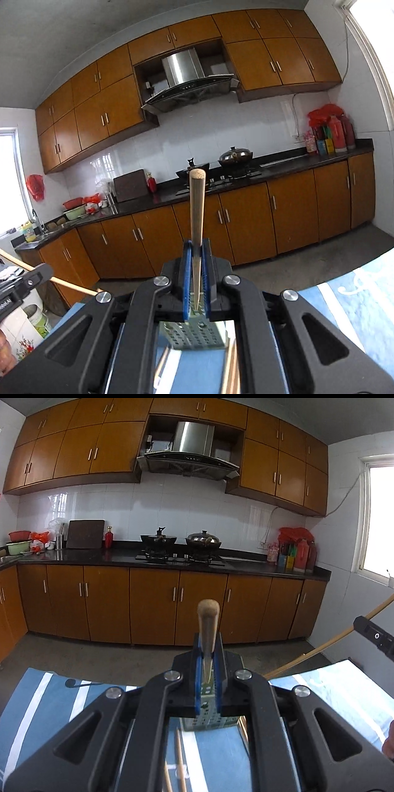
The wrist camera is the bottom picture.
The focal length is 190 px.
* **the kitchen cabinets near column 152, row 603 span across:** 37.0 cm
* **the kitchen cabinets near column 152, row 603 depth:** 142.2 cm
